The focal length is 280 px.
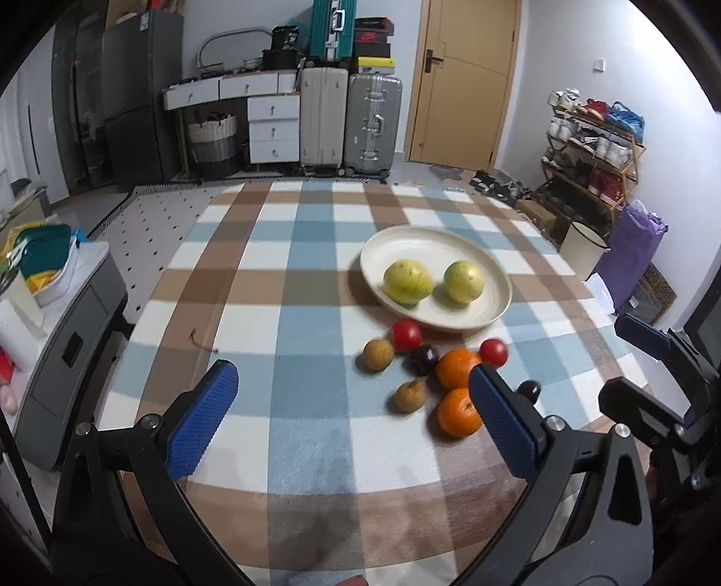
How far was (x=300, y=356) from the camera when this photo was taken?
31.0 cm

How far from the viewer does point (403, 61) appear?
224.6cm

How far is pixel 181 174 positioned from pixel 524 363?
10.158ft

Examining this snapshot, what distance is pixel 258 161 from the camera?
2.175m

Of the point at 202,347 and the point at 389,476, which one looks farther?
the point at 202,347

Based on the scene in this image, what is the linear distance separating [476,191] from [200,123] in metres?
2.644

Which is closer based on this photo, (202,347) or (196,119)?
(202,347)

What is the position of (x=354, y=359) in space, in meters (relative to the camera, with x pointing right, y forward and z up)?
(0.002, 0.314, -0.090)

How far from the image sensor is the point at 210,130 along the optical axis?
1874mm

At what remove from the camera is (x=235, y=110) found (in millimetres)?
2000

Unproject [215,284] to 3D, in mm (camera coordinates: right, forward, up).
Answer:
(-210, 386, -3)

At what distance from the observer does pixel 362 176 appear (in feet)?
7.563

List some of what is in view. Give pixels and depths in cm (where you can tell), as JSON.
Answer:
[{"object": "purple bag", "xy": [636, 252]}, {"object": "cream plate", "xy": [450, 245], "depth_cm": 49.4}, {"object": "grey cabinet", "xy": [67, 325]}, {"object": "white bin", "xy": [583, 248], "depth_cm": 122.4}]

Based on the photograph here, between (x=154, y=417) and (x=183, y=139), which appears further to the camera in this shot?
(x=183, y=139)

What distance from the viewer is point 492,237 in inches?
22.84

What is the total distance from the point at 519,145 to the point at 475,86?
0.902 meters

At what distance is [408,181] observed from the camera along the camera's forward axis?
7.970ft

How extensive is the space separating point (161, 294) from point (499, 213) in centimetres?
82.2
